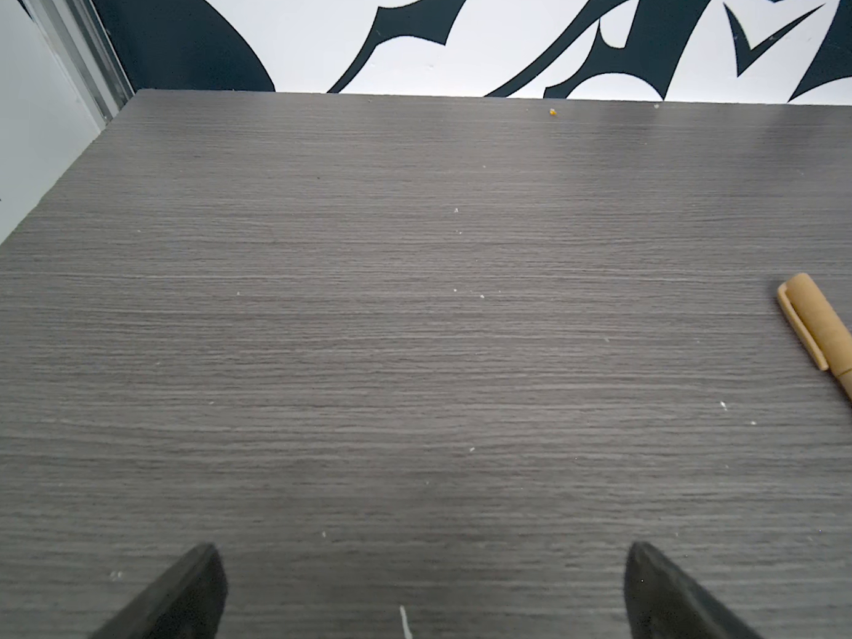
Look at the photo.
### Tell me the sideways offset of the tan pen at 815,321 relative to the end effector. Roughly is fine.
20 centimetres to the right, roughly.

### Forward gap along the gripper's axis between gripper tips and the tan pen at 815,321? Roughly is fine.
The tan pen at 815,321: 12 centimetres.

